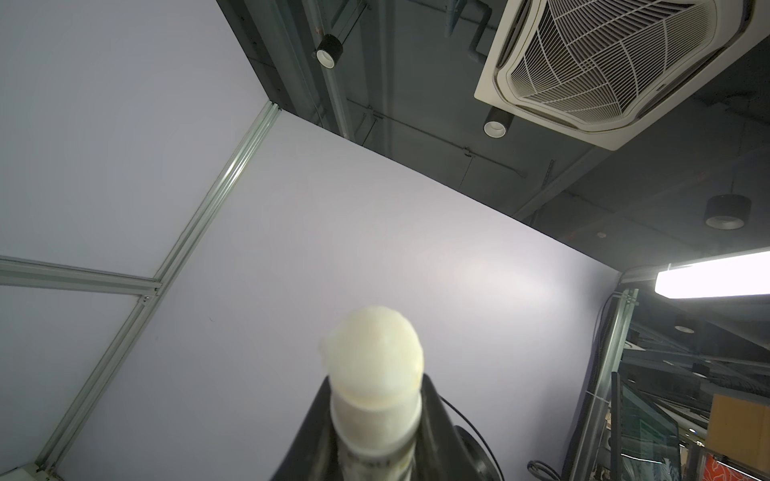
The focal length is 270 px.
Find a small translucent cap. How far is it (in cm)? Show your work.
Position in the image: (370, 349)
Endpoints: (328, 374), (419, 343)
Size in the image = √((419 − 328)² + (374 − 343)²) = 96 px
Real size ≈ 2.5 cm
Distance from the camera = focal length × real size / size in the image = 270 × 2.5 / 96 = 7.0 cm
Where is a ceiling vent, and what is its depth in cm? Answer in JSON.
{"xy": [592, 65], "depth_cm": 136.4}
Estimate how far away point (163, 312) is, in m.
0.680
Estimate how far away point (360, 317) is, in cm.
7.5
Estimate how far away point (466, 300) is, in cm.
65.7
